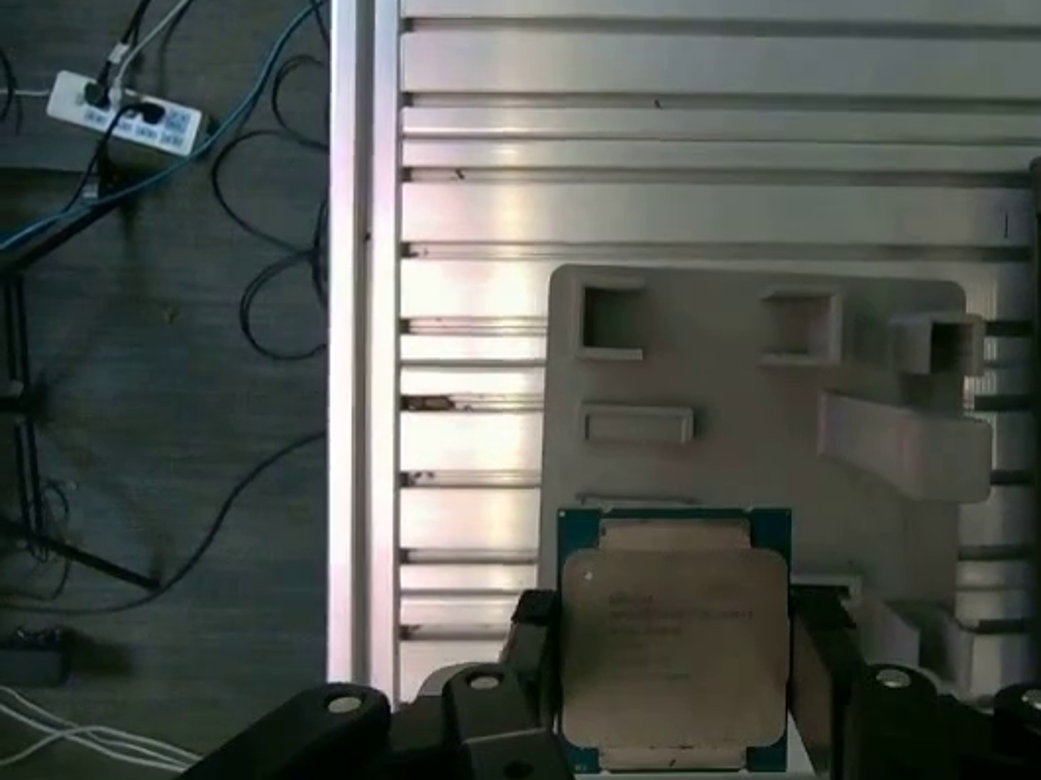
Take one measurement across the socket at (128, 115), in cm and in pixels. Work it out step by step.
Real span ≈ 23.5 cm
Endpoints: (51, 92), (198, 136)
Span in pixels = √((198 - 51)² + (136 - 92)²) = 153 px
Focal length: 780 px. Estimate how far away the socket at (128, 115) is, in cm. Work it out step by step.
Depth = focal length × real span / span in pixels = 780 × 23.5 / 153 = 119.8 cm
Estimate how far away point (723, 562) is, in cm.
15.0
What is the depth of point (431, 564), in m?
0.405
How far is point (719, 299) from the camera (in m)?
0.402
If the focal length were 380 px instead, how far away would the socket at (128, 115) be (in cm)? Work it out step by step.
Depth = focal length × real span / span in pixels = 380 × 23.5 / 153 = 58.4 cm
